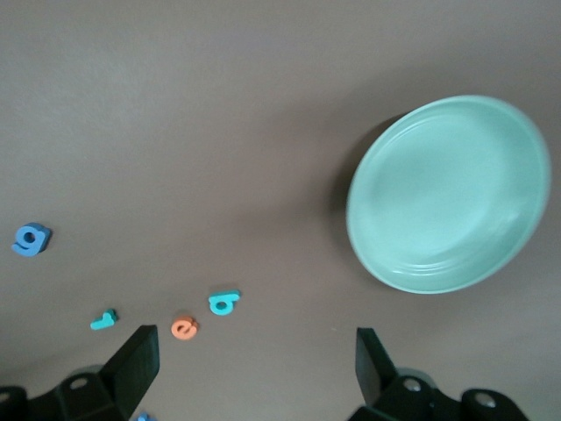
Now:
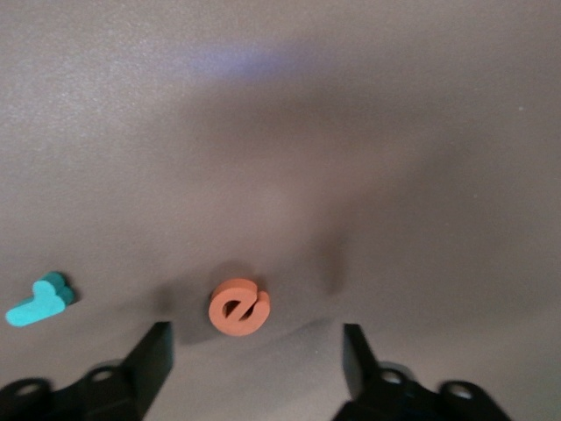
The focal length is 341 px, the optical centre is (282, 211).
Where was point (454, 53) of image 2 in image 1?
[269, 243]
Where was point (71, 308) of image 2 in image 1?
[114, 323]
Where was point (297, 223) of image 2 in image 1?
[209, 297]
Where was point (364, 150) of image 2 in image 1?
[235, 273]
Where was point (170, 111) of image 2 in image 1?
[162, 256]
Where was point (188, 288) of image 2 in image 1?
[163, 318]
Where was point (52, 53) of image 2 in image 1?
[121, 236]
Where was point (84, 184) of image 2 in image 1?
[127, 278]
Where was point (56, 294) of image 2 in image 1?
[111, 318]
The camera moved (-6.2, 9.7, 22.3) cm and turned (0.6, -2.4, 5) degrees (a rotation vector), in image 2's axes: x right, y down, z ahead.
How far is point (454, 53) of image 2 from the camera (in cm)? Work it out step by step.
In image 1: (269, 243)
Lens distortion: small
Corrected for the turn = (269, 243) rotated by (-0.6, 2.4, -5) degrees = (286, 247)
Shift in y = 247 - 53 = 194 px
Pixels from centre = 247 - 211 = 36 px
Depth = (focal length * move down - pixels from centre * move ahead) / shift = (341 * 9.7 - 36 * 22.3) / 194 = (3307.7 - 802.8) / 194 = 2504.9 / 194 = 12.9 cm
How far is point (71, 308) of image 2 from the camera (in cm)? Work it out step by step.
In image 1: (114, 323)
Lens distortion: small
Corrected for the turn = (114, 323) rotated by (-0.6, 2.4, -5) degrees = (141, 338)
Shift in x = 141 - 71 = 70 px
Pixels from centre = 141 - 282 = -141 px
Depth = (focal length * move right - pixels from centre * move ahead) / shift = (341 * (-6.2) - (-141) * 22.3) / 70 = (-2114.2 - (-3144.3)) / 70 = 1030.1 / 70 = 14.7 cm
